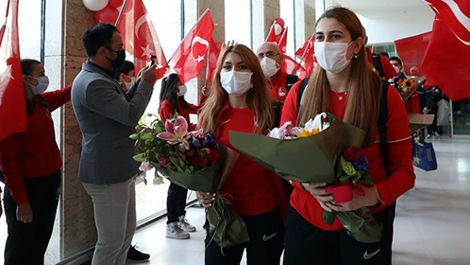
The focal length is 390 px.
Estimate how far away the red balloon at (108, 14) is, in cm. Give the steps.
Endpoints: (94, 14), (118, 14)
Actual size ≈ 23.1 cm
Size in pixels = 118 − 94 = 24 px
Distance from the camera = focal length × actual size / size in pixels = 390 × 23.1 / 24 = 375.4 cm
